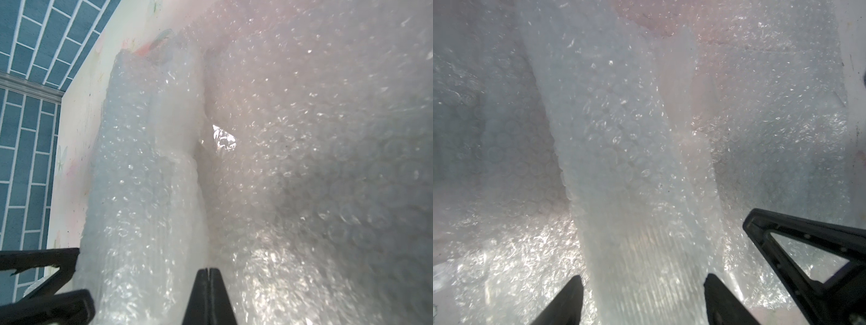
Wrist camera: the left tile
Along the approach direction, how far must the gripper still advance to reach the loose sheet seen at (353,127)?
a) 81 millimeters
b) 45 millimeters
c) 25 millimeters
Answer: b
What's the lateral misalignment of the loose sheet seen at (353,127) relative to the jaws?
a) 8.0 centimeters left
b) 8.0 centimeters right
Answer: b
